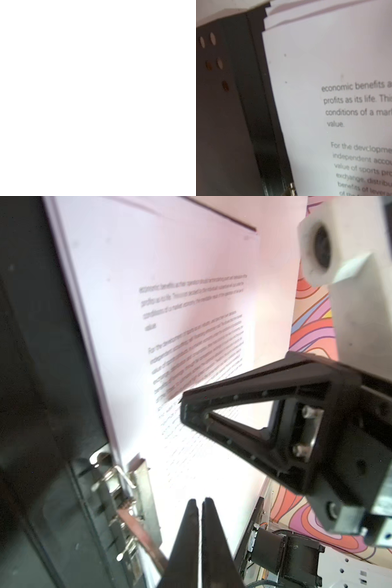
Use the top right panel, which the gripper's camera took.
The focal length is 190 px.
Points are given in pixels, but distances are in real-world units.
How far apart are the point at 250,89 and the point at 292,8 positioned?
0.190ft

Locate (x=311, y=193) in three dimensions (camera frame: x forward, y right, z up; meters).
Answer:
(0.123, 0.012, -0.059)

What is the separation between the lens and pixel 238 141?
0.535 ft

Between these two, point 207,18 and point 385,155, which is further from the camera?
point 207,18

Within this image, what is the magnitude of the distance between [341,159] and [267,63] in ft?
0.211

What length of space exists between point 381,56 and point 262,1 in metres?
0.069

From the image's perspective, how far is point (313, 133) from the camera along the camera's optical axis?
107 millimetres

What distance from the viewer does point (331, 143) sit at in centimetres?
10.0

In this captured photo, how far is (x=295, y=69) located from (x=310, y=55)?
0.012m

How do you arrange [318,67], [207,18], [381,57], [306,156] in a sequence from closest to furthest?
[381,57]
[318,67]
[306,156]
[207,18]

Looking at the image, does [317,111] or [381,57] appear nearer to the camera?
[381,57]

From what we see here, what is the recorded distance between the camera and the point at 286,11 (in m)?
0.100

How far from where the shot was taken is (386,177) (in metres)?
0.081

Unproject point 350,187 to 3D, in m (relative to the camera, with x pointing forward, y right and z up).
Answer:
(0.098, 0.030, -0.046)

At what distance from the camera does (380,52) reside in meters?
0.070

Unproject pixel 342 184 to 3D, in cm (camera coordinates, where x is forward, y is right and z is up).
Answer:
(10.2, 2.7, -4.5)

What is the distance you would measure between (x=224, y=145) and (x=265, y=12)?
11.4cm

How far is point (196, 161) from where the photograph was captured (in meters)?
0.238

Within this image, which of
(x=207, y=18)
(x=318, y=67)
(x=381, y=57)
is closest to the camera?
(x=381, y=57)

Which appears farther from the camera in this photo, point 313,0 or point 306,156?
point 306,156

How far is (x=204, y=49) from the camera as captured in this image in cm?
16.1

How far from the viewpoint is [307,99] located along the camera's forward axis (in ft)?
0.338

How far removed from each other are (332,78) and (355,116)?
20 mm
